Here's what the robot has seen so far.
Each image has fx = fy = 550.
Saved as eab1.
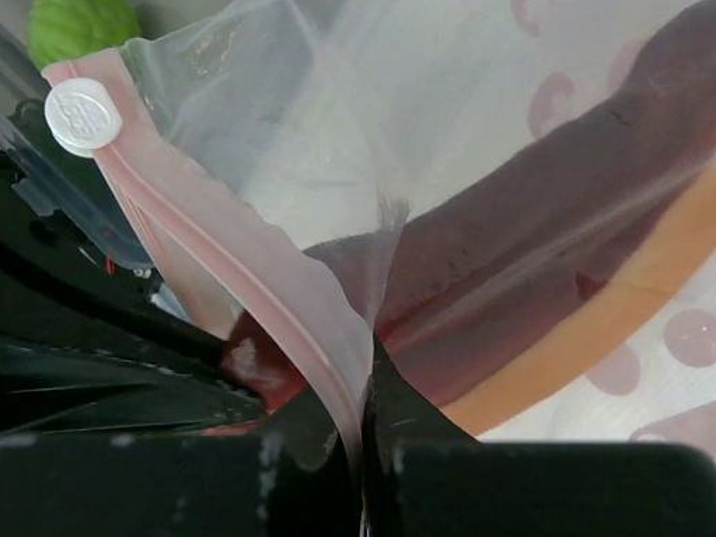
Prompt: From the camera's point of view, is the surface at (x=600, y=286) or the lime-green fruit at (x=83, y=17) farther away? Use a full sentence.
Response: Measured from the camera, the farther of the lime-green fruit at (x=83, y=17) and the surface at (x=600, y=286) is the lime-green fruit at (x=83, y=17).

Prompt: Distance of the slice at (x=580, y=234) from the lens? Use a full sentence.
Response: The z-distance from the camera to the slice at (x=580, y=234) is 26.6 centimeters.

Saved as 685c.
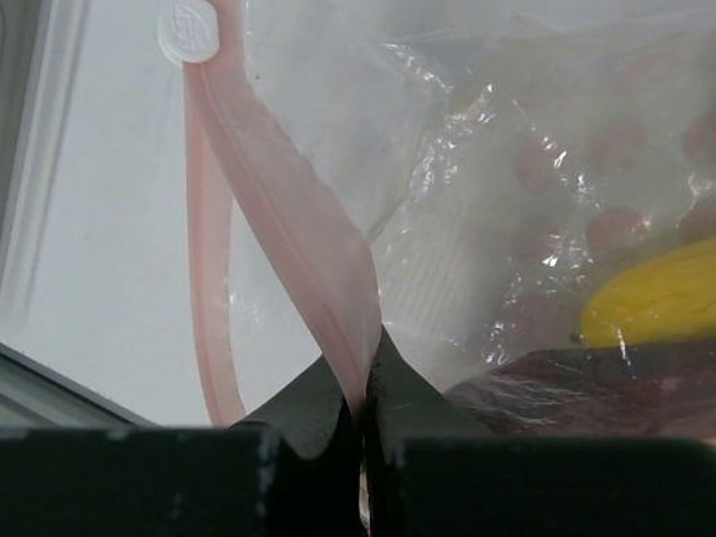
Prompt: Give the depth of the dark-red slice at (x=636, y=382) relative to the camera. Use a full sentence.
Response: Looking through the camera, the dark-red slice at (x=636, y=382) is about 24.9 centimeters away.

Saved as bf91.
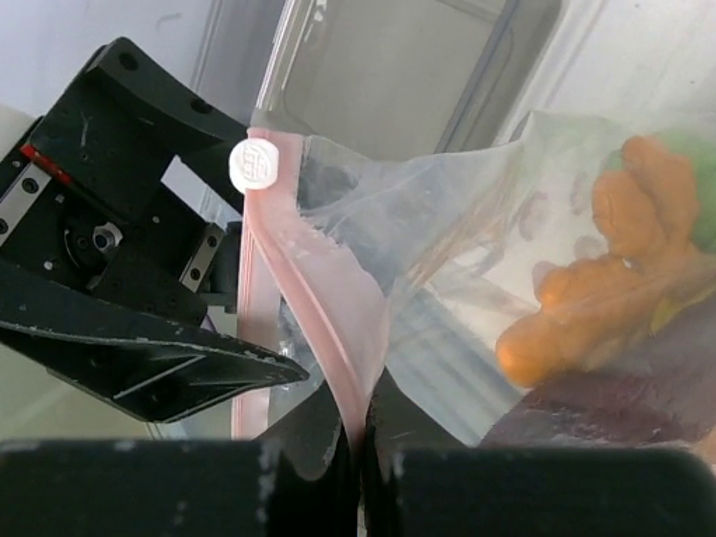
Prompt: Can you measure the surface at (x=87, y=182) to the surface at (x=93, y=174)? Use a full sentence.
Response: A string stretched from the surface at (x=87, y=182) to the surface at (x=93, y=174) would measure 0.5 centimeters.

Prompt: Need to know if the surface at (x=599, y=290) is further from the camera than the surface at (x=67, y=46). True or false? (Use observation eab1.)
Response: False.

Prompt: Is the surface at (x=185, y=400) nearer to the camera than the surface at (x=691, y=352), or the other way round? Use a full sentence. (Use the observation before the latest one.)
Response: Of the surface at (x=691, y=352) and the surface at (x=185, y=400), nearest the camera position is the surface at (x=691, y=352).

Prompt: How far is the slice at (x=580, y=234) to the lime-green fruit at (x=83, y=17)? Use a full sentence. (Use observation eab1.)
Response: The Euclidean distance from the slice at (x=580, y=234) to the lime-green fruit at (x=83, y=17) measures 37.5 centimeters.

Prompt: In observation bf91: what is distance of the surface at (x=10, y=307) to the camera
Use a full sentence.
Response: Looking through the camera, the surface at (x=10, y=307) is about 16.1 centimeters away.

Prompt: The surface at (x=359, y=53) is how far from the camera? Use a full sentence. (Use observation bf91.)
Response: From the look of it, the surface at (x=359, y=53) is 56.1 centimeters from the camera.

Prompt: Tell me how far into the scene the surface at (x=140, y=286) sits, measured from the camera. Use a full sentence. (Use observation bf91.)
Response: The camera depth at the surface at (x=140, y=286) is 21.1 centimeters.

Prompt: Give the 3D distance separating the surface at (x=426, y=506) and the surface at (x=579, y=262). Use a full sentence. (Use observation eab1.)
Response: distance from the surface at (x=426, y=506) to the surface at (x=579, y=262) is roughly 25.1 centimeters

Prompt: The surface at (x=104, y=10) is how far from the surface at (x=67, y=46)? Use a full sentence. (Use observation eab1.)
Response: The distance separating the surface at (x=67, y=46) and the surface at (x=104, y=10) is roughly 3.9 centimeters.

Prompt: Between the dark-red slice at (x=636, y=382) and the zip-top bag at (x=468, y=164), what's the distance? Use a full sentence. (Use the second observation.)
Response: The vector from the dark-red slice at (x=636, y=382) to the zip-top bag at (x=468, y=164) has a length of 13.3 centimeters.

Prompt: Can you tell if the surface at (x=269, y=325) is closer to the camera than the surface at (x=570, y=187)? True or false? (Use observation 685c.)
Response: False.

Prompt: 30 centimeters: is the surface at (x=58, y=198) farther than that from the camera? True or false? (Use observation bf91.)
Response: False.

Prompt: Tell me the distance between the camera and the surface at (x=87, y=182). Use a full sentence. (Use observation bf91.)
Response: The surface at (x=87, y=182) lies at roughly 21.4 centimeters from the camera.

